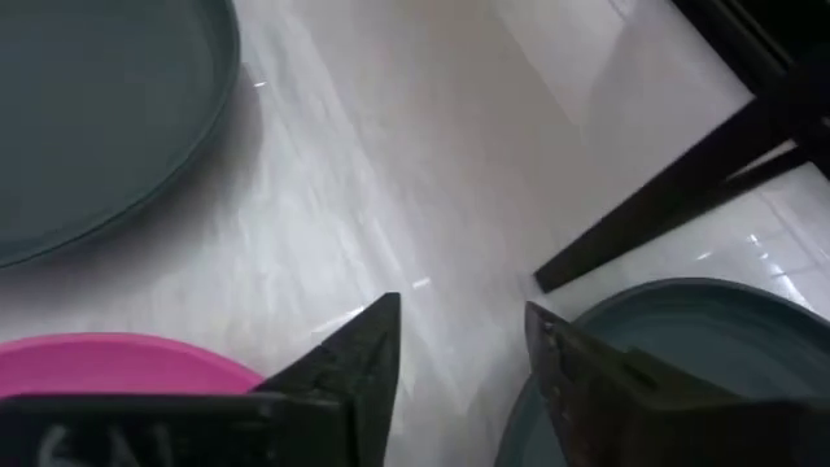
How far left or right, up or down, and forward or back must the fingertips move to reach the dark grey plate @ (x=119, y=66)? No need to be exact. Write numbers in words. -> one hundred forty-four millimetres to the left; sixty-one millimetres up; one hundred five millimetres forward
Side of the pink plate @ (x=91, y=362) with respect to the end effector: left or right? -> left
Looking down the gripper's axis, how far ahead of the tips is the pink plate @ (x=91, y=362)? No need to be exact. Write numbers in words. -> ten millimetres
